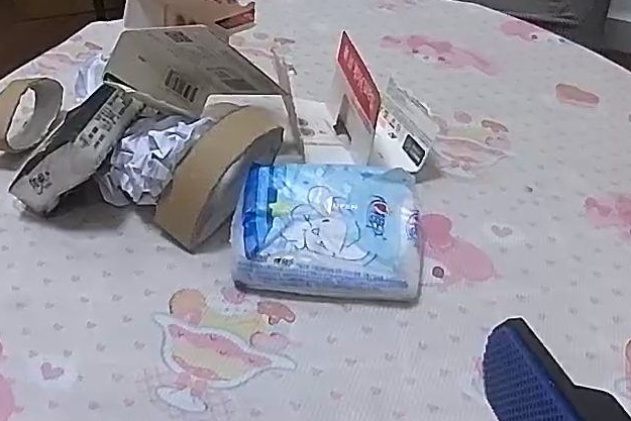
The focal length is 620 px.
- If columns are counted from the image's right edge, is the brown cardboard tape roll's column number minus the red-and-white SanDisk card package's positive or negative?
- Positive
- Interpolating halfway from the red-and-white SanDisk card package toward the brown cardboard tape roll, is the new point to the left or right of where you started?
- Left
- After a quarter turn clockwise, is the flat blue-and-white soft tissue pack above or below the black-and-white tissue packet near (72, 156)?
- Below
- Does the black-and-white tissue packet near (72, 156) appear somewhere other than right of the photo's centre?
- Yes
